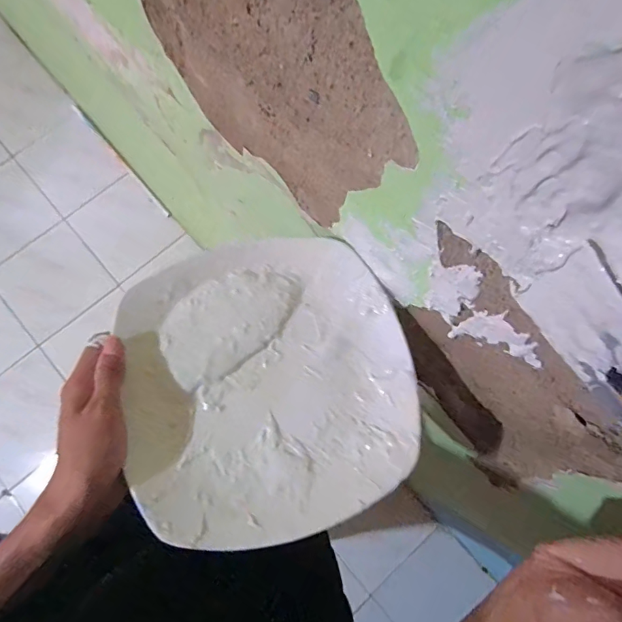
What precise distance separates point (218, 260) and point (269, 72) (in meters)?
0.158

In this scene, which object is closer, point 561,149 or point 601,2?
point 601,2

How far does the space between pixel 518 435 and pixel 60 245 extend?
5.084 ft

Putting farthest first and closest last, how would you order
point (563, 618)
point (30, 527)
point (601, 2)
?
point (30, 527)
point (563, 618)
point (601, 2)

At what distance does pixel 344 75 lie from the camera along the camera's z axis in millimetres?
254

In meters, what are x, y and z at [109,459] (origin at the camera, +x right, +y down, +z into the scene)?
(-0.144, 0.106, 0.322)

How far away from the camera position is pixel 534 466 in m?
0.406

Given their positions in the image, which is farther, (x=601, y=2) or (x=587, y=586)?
(x=587, y=586)

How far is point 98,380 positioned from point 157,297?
0.270 feet

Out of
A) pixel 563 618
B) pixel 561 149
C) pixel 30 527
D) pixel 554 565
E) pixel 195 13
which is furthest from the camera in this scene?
pixel 195 13

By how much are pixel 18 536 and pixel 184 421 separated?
0.417 ft

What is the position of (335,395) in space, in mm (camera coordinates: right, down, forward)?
(21, 70, 373)

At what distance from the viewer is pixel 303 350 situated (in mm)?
382

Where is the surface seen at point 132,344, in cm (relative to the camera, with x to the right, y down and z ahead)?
(-14.5, 2.7, 36.5)

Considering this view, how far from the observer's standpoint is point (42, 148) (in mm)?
1581

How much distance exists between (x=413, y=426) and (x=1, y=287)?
156.7cm

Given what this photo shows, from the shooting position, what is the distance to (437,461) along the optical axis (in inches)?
51.46

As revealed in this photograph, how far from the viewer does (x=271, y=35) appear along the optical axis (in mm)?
283

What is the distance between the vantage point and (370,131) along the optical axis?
26.3 centimetres

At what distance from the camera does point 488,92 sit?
170 millimetres

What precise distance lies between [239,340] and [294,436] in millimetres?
90

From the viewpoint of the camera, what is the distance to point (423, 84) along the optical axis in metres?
0.193

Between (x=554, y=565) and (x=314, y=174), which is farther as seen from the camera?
(x=314, y=174)
